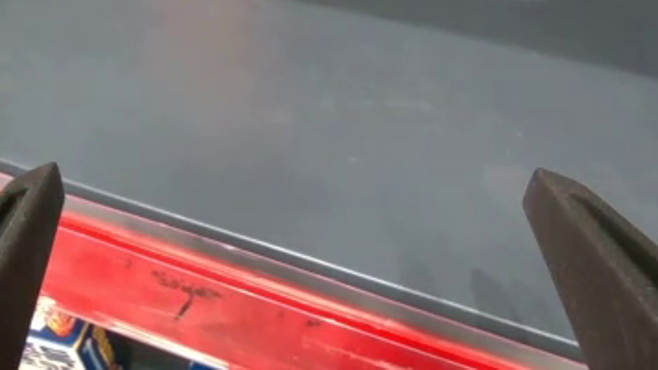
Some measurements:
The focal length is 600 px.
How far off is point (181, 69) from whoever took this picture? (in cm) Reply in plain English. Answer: In this image, the depth of point (181, 69) is roughly 25 cm.
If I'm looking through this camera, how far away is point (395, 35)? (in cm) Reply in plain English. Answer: In camera coordinates, point (395, 35) has a depth of 28 cm.
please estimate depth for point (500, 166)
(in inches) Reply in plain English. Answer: Point (500, 166) appears at a camera distance of 9 in.
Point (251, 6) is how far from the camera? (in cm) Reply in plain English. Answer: The range from the camera to point (251, 6) is 29 cm.
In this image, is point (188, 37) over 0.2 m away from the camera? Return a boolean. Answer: true
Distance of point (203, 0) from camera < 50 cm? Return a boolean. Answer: true
